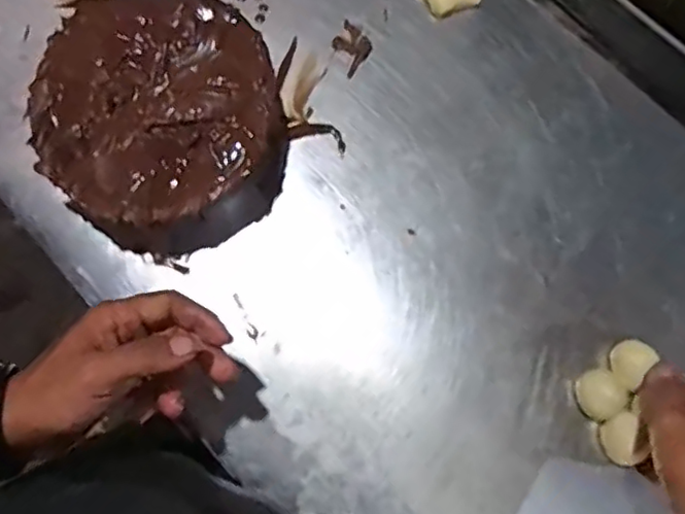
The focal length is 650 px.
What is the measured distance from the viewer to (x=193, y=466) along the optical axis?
1.247 feet

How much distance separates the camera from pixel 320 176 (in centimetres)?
53.0

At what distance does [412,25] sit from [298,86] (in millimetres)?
117

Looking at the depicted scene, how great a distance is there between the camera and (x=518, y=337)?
0.516 metres

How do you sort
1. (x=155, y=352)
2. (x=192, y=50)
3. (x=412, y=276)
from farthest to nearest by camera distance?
(x=412, y=276), (x=192, y=50), (x=155, y=352)

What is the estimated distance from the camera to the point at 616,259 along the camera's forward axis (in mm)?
541

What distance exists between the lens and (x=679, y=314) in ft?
1.751

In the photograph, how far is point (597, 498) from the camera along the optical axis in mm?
497

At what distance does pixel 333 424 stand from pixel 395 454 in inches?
2.01

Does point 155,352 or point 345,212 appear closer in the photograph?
point 155,352

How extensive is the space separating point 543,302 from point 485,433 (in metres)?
0.112

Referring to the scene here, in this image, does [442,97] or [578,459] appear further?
[442,97]

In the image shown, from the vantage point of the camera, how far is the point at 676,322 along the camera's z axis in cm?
53.2

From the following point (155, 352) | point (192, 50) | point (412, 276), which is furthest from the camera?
point (412, 276)

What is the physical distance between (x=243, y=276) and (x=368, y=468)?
6.86 inches

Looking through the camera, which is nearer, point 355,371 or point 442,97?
point 355,371

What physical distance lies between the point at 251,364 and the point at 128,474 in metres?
0.159

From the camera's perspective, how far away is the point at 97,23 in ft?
1.531

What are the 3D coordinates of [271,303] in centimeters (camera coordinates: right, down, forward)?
(-5.7, 3.6, 50.8)

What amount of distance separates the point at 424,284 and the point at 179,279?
19.4 centimetres

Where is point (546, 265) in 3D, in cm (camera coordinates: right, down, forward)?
(16.1, 0.6, 53.0)

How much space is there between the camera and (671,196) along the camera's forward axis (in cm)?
55.3

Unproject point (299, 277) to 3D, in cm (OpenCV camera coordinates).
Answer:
(-3.6, 1.6, 51.3)
